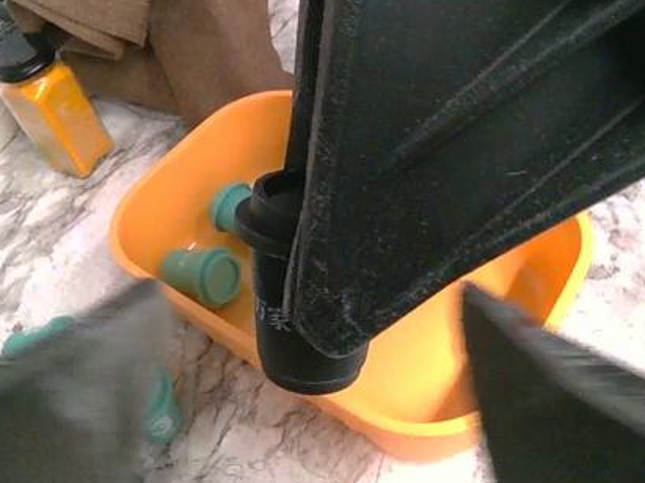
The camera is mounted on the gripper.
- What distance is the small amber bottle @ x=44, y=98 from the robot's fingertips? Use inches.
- 13.7 in.
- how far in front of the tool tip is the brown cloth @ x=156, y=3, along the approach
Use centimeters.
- 31.7 cm.
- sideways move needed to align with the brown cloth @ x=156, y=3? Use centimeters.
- Left: 10.8 cm.
